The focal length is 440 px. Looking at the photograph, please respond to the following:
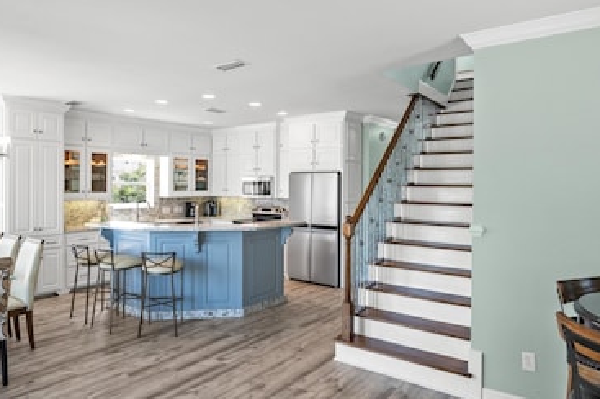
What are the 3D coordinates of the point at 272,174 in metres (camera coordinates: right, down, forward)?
(-0.51, -0.45, 7.49)

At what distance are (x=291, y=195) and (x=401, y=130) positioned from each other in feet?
8.96

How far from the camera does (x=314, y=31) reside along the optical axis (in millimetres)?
3089

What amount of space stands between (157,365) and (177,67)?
2627 mm

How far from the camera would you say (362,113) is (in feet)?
22.4

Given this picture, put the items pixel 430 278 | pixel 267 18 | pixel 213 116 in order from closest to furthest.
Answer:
pixel 267 18 < pixel 430 278 < pixel 213 116

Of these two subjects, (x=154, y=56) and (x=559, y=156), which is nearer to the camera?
(x=559, y=156)

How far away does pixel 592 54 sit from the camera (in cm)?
287

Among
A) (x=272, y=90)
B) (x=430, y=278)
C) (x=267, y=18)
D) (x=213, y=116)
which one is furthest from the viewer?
(x=213, y=116)

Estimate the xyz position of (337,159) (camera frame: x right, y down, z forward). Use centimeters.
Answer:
(54, -63, 673)

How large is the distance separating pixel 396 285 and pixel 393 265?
0.18m

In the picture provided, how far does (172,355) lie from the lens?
3954 millimetres

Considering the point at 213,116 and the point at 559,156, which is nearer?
the point at 559,156

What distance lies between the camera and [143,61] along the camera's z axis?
370 centimetres

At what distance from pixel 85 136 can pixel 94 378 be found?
402cm

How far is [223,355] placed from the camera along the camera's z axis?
13.1ft

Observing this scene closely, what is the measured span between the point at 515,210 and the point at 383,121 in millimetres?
4641

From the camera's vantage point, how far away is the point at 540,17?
9.47 ft

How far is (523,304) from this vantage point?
10.4 ft

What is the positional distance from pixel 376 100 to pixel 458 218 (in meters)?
2.04

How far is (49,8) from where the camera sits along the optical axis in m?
2.52

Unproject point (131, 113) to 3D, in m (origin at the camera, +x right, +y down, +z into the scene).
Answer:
(-2.59, -1.32, 6.47)

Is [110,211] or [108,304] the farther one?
[110,211]
